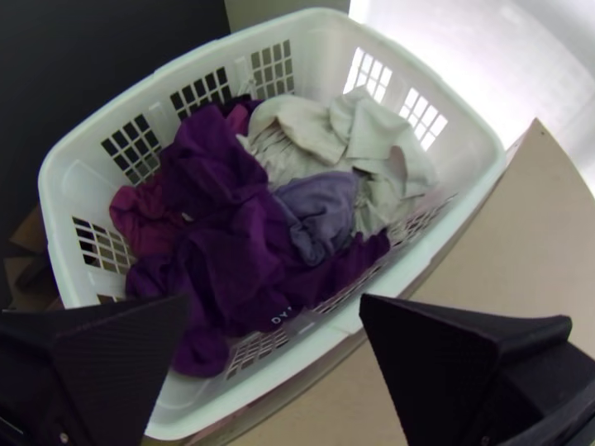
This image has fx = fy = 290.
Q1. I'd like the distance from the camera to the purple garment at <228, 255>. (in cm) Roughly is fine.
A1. Approximately 30 cm

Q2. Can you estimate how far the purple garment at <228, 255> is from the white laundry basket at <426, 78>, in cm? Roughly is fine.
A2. Approximately 37 cm

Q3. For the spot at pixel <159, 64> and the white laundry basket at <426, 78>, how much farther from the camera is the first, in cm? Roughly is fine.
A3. Approximately 47 cm

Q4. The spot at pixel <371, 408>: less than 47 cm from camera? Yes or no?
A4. Yes

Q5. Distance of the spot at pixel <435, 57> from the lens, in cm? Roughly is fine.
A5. Approximately 47 cm

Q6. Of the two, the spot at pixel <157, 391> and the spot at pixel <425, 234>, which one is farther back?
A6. The spot at pixel <425, 234>

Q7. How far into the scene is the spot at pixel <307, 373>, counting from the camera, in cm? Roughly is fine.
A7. Approximately 22 cm

